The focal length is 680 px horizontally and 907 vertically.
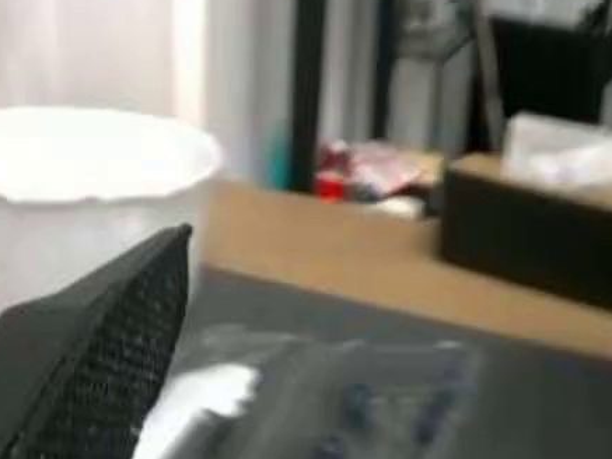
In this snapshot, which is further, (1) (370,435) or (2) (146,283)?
(1) (370,435)

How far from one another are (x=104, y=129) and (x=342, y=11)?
60.0cm

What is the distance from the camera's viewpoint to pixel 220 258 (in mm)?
660

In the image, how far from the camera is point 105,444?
0.095m

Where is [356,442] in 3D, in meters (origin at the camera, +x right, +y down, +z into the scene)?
(0.032, 0.100, 0.425)

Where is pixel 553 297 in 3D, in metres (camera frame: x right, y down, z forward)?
(0.238, 0.050, 0.628)

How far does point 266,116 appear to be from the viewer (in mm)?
1048

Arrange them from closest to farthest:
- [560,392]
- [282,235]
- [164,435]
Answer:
[164,435]
[560,392]
[282,235]

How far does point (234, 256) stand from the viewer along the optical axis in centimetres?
66.2

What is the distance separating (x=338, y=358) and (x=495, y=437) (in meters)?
0.129

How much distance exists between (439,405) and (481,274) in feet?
0.740

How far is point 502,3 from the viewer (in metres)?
2.550

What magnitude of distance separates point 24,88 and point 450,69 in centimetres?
131.1

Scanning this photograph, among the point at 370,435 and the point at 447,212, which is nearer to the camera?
the point at 370,435

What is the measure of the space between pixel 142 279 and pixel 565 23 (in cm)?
260.4

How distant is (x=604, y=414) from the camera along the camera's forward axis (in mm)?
458

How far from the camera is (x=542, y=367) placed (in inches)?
20.20

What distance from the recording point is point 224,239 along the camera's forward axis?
27.71 inches

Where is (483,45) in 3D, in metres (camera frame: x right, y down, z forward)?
(0.672, -0.522, 2.496)

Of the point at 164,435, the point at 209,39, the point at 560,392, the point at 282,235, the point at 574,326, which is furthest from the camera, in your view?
the point at 209,39

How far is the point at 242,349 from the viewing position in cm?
51.5

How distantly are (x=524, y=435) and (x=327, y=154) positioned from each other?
0.785 meters

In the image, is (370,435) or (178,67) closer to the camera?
(370,435)
